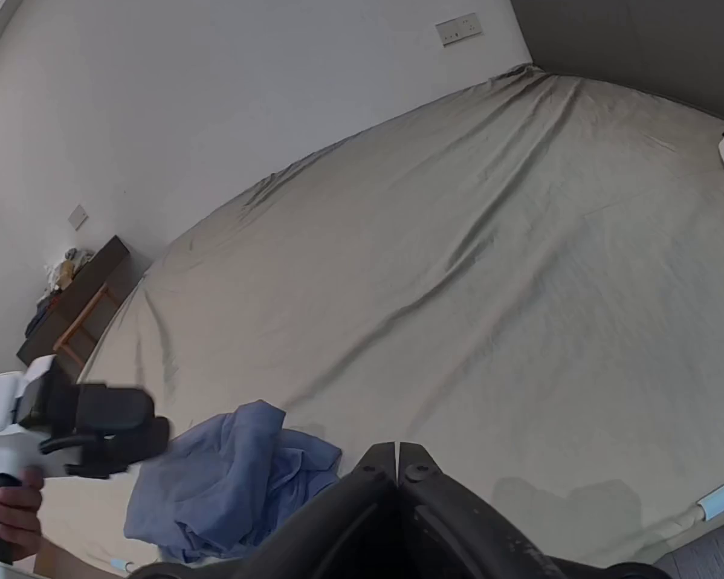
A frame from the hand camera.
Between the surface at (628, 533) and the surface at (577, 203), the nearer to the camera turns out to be the surface at (628, 533).
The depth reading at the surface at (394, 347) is 37 centimetres.
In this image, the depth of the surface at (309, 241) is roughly 71 centimetres.
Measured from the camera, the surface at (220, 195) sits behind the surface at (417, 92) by 29 centimetres.
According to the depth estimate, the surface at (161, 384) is 59 centimetres from the camera.
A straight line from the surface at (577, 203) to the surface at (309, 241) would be 51 centimetres long.
